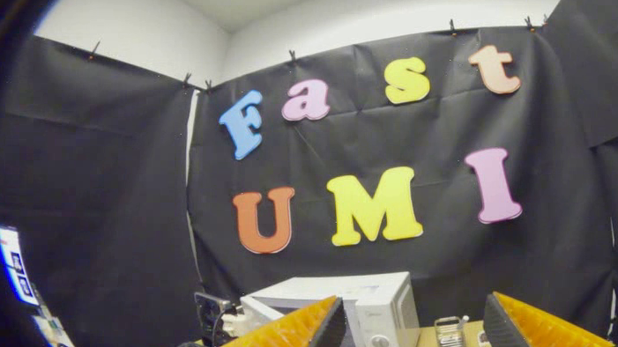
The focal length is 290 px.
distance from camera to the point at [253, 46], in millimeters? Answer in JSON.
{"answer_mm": 2133}
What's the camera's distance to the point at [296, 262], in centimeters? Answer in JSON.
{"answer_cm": 116.8}
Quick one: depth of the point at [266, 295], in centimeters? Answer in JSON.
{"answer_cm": 71.5}
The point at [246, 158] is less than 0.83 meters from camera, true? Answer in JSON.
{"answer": false}
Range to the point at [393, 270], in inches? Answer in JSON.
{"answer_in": 39.1}
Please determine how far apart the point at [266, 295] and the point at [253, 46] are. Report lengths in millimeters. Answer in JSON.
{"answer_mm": 2132}
